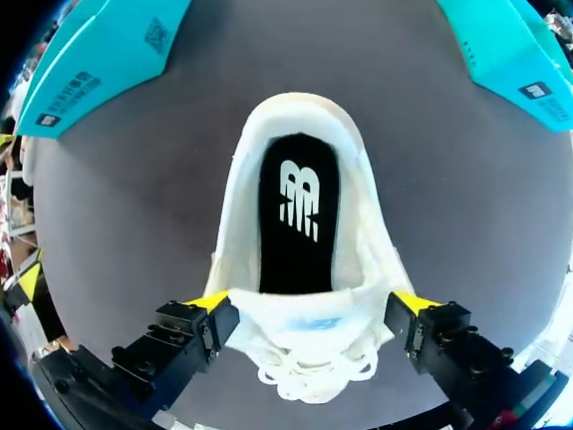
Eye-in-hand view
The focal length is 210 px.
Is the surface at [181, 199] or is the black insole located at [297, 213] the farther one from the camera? The surface at [181, 199] is more distant.
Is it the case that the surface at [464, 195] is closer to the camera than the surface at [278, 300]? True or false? False
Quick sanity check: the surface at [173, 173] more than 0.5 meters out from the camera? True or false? False
